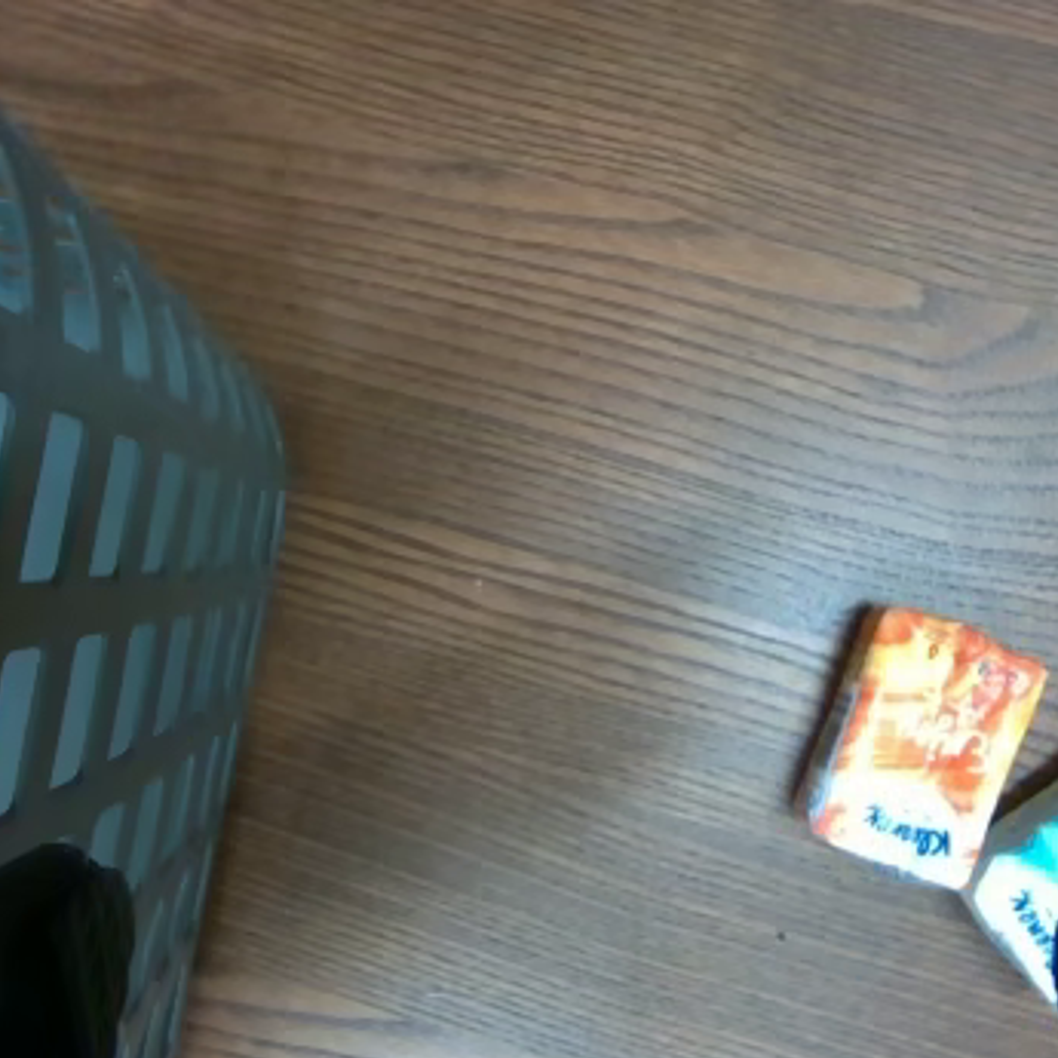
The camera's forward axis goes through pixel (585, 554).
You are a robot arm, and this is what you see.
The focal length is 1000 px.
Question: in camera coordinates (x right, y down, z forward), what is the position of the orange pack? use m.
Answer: (0.110, 0.042, 0.305)

